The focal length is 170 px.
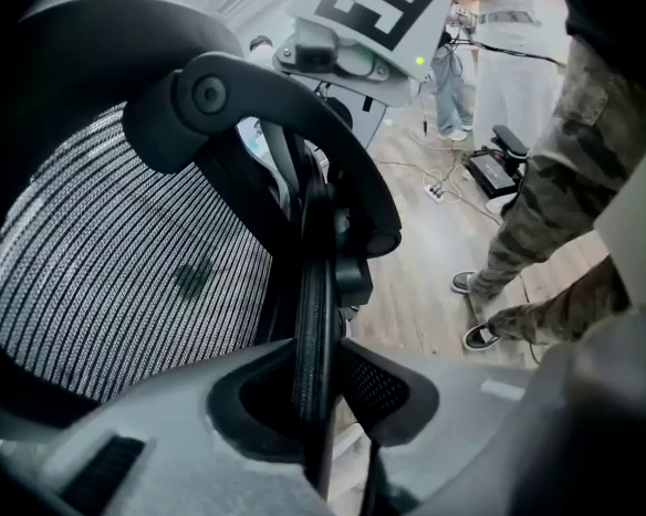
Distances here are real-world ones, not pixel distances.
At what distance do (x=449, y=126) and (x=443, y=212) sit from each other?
1196mm

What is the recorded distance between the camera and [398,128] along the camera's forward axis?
160.7cm

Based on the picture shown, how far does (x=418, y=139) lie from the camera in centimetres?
132.9

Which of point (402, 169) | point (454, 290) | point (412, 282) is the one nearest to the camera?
point (454, 290)

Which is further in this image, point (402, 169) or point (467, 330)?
point (402, 169)

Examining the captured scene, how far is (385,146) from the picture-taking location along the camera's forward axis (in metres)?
1.561

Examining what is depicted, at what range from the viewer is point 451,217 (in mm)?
873

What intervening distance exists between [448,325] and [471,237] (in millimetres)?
509

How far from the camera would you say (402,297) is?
85.4 cm

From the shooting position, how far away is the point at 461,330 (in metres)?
0.612

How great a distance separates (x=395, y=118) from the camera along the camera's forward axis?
1.762 metres

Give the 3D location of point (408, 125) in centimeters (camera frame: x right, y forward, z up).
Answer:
(101.0, 153.6, 155.8)

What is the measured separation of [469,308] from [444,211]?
2.014 feet

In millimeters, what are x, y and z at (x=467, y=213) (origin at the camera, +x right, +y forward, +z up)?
(879, 820, 270)

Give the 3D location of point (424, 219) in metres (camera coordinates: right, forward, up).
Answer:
(0.656, 0.978, 0.252)

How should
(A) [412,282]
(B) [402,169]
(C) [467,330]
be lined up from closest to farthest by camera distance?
(C) [467,330] < (A) [412,282] < (B) [402,169]

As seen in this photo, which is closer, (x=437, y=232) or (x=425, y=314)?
(x=425, y=314)

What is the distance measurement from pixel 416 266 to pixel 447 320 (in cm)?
33.6

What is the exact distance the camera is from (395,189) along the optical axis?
48.02 inches

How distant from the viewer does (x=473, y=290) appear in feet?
2.092

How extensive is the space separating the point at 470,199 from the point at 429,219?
12.37 inches

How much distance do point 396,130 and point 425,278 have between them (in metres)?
1.823
